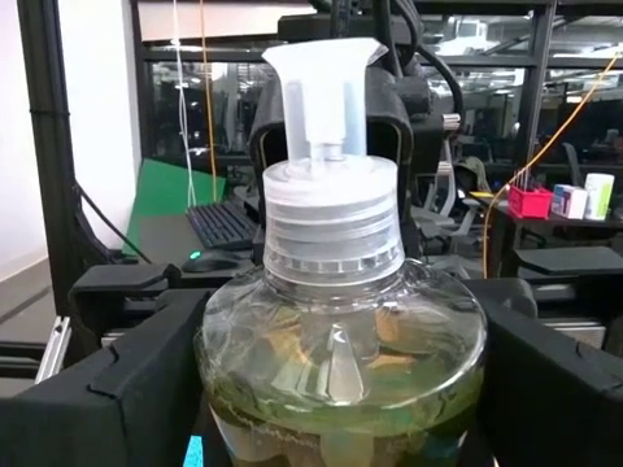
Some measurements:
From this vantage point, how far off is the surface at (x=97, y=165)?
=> Close to 3.13 m.
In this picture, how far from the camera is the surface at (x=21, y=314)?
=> Maybe 2.58 m.
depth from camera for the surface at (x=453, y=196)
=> About 2.94 m from the camera.
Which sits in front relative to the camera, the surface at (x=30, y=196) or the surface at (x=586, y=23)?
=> I'd say the surface at (x=30, y=196).
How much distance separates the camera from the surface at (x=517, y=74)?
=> Maybe 3.43 m.
